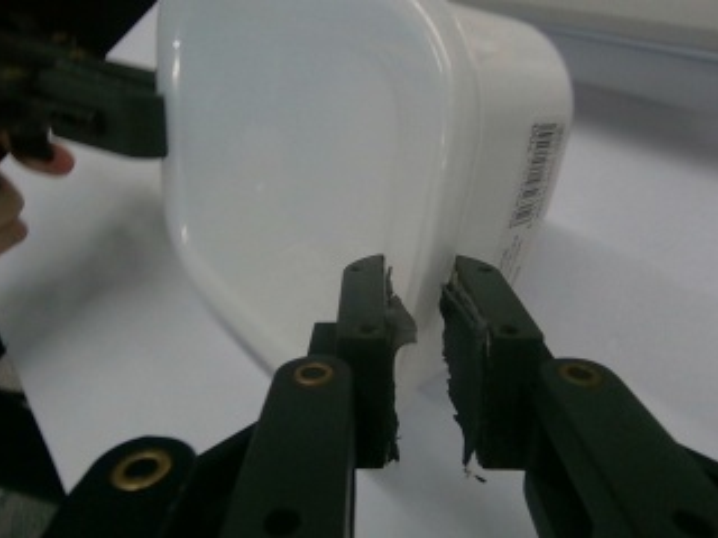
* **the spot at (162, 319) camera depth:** 24.8 centimetres
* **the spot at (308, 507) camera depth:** 4.8 centimetres
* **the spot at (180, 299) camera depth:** 24.8 centimetres
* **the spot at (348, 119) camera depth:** 12.0 centimetres
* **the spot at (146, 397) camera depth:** 22.9 centimetres
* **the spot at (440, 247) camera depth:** 9.7 centimetres
